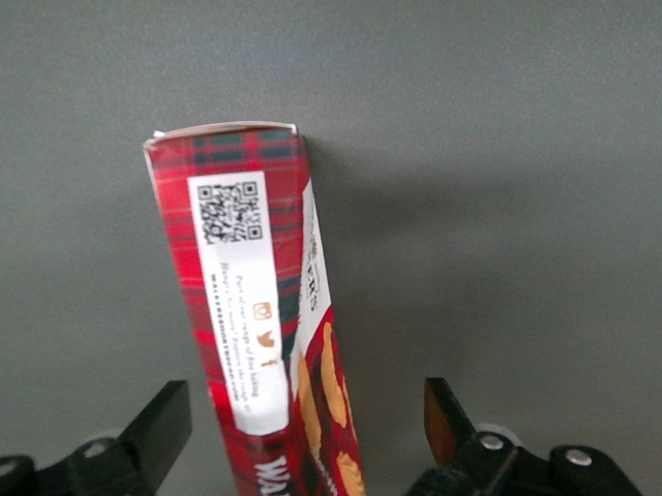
Give me the depth of the red cookie box located at (260, 331). Roughly is fine.
4 inches
So how far is the red cookie box located at (260, 331) from the surface at (373, 118)? Roughly is fine.
5 inches
i need the depth for the surface at (254, 338)
Roughly is fine.
4 inches
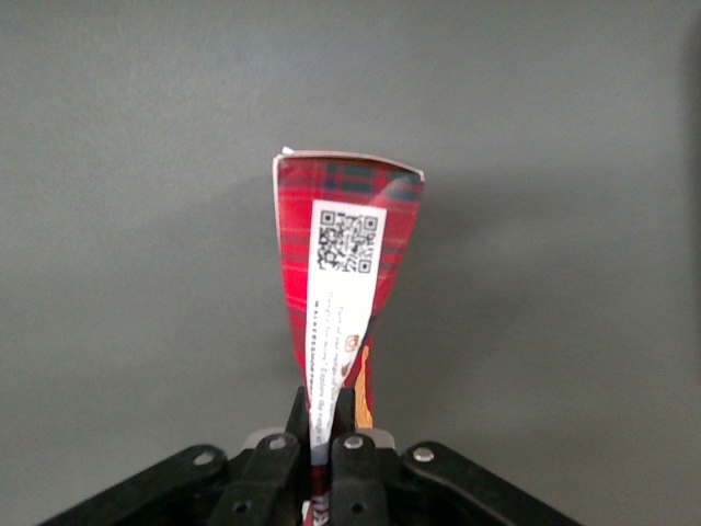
Give me the depth of the box located at (345, 264). Roughly is fine.
5 inches
So how far is the surface at (379, 247) from the surface at (108, 274)? Roughly is fine.
8 inches
i need the depth for the surface at (108, 274)
Roughly is fine.
10 inches
